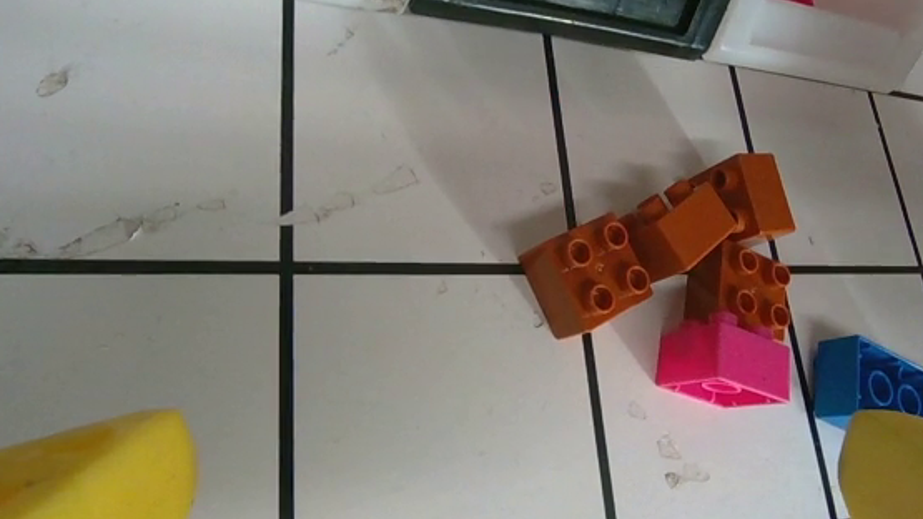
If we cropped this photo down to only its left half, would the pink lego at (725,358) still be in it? no
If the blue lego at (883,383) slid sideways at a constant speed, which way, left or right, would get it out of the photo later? left
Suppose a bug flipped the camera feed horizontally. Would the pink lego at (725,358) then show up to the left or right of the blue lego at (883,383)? right
